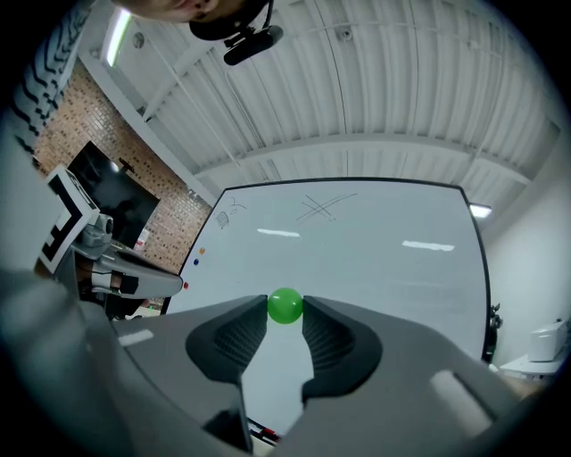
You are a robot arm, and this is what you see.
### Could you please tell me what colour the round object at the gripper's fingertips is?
Bright green

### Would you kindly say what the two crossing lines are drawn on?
The whiteboard

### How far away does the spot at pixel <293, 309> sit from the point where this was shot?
About 0.103 meters.

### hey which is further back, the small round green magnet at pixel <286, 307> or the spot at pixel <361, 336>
The more distant is the small round green magnet at pixel <286, 307>.

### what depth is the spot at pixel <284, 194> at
0.545 meters from the camera.

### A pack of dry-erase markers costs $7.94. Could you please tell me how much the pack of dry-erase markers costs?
The pack of dry-erase markers costs $7.94.

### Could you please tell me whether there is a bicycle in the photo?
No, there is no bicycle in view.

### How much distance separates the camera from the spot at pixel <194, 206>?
Roughly 2.070 meters from the viewpoint.

